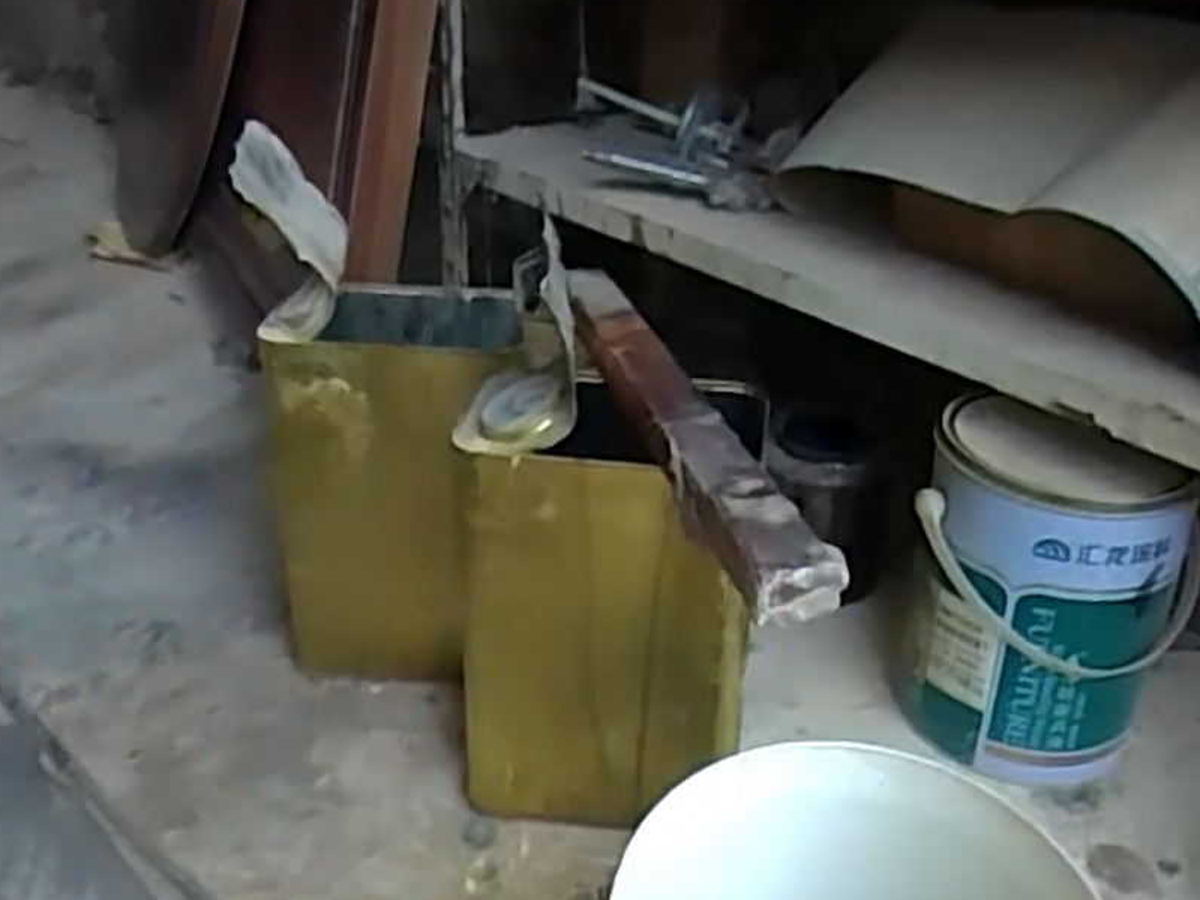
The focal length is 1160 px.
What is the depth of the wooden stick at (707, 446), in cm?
62.2
